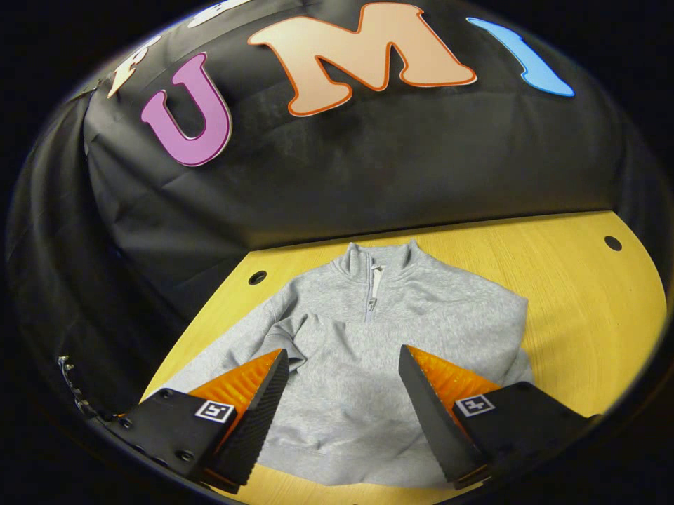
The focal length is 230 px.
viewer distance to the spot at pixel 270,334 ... 12.0 in.
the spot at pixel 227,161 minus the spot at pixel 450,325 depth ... 8.2 in.
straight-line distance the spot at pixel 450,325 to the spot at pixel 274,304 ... 12.1 in.
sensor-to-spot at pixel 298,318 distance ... 14.0 in.
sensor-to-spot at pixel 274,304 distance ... 15.9 in.
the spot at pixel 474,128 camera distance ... 12.1 in.
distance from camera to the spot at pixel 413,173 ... 16.2 in.
